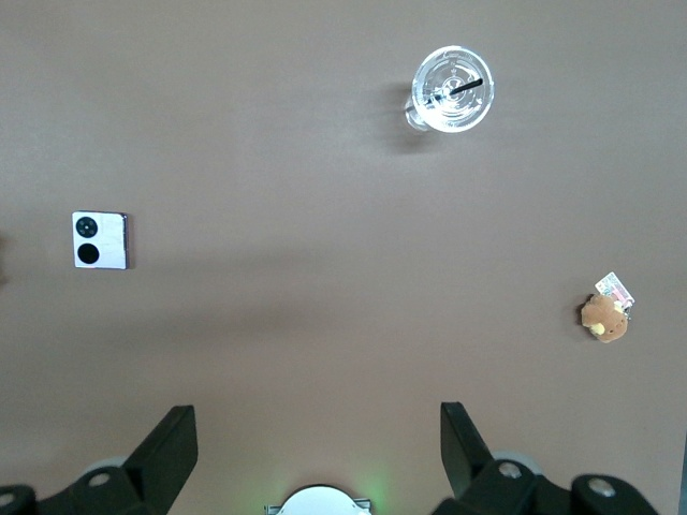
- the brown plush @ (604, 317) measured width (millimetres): 73
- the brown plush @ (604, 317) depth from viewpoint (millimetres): 664
